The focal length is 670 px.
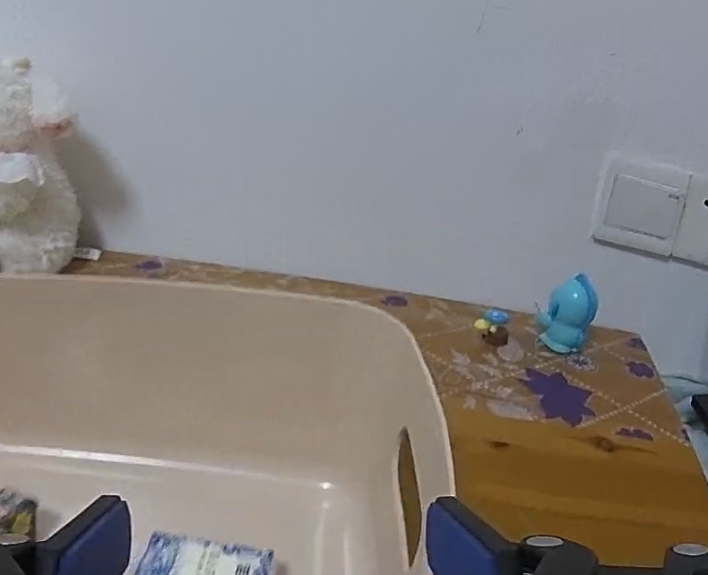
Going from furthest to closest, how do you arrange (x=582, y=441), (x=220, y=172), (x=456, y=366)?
(x=220, y=172) → (x=456, y=366) → (x=582, y=441)

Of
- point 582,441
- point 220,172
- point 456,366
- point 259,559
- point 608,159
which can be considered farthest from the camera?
point 220,172

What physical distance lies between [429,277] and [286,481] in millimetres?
326

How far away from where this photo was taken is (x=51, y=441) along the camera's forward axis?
0.369 metres

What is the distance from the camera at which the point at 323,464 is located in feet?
1.222

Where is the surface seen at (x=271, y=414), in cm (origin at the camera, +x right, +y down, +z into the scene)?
(-4.5, 7.1, 36.6)

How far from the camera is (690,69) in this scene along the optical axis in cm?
54.3

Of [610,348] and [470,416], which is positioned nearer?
[470,416]

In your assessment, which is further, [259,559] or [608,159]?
[608,159]

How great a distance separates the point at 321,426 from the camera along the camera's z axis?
1.204 ft

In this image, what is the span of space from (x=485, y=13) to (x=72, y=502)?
0.503 metres

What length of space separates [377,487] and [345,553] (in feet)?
0.129

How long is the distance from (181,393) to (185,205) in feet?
1.086

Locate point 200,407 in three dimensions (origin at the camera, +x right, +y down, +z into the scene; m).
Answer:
(-0.086, 0.068, 0.366)

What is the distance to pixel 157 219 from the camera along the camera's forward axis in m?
0.662

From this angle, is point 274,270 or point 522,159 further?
point 274,270

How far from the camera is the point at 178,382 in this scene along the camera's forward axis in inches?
14.18

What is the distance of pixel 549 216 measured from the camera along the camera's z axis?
24.28 inches

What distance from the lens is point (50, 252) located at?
1.923ft

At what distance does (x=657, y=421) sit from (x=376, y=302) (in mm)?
280

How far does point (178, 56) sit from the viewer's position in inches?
23.34

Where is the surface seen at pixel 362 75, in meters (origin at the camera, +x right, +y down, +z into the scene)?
(0.010, -0.192, 0.585)

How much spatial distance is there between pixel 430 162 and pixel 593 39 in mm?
193
